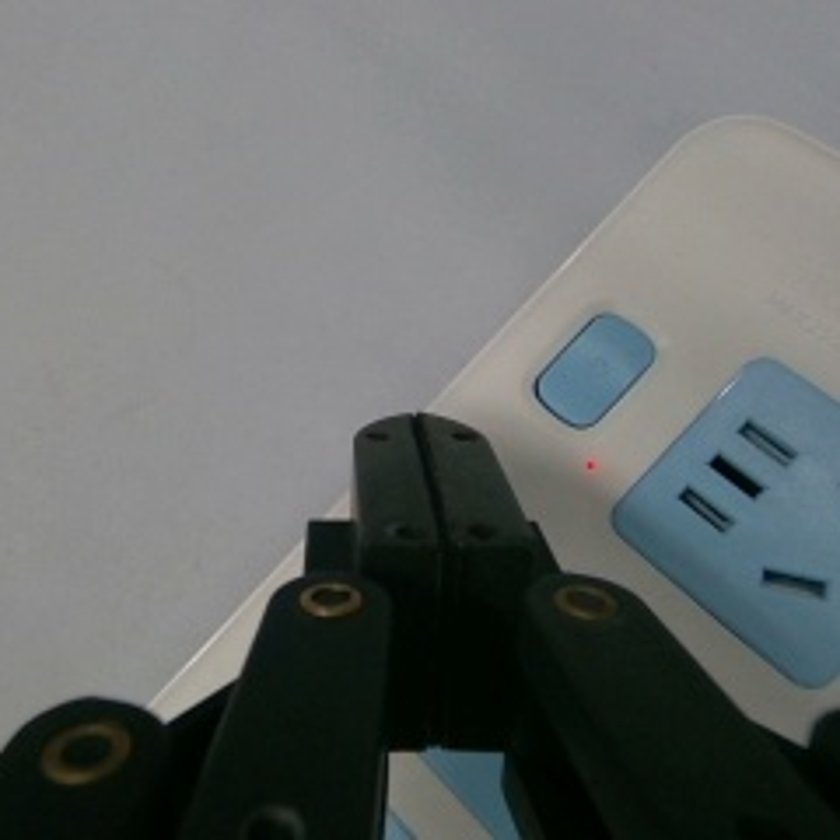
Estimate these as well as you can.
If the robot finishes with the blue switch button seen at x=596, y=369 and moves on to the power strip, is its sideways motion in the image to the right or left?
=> Right.
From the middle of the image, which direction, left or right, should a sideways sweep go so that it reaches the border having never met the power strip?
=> Left.
